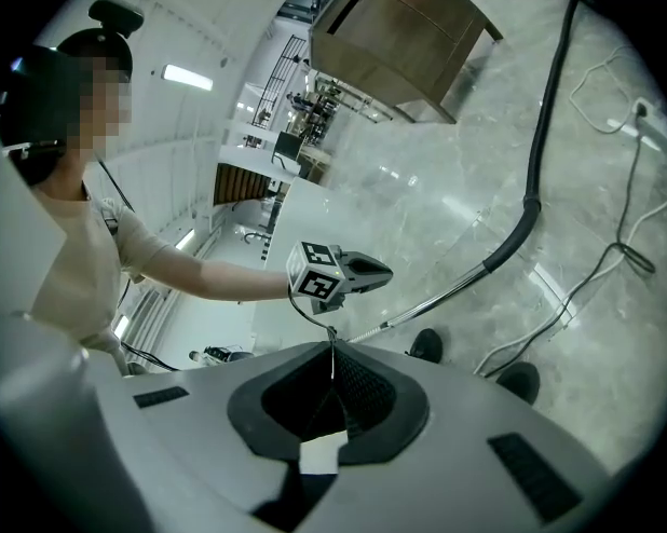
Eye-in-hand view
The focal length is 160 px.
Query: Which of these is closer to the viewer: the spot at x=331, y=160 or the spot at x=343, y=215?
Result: the spot at x=343, y=215
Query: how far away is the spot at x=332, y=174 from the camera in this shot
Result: 260.1 cm
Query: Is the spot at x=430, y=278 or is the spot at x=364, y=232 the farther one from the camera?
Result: the spot at x=364, y=232
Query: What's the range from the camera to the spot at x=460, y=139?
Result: 49.5 cm
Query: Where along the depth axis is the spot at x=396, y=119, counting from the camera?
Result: 104.3 cm
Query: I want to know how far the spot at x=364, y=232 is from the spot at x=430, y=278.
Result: 56.5 cm
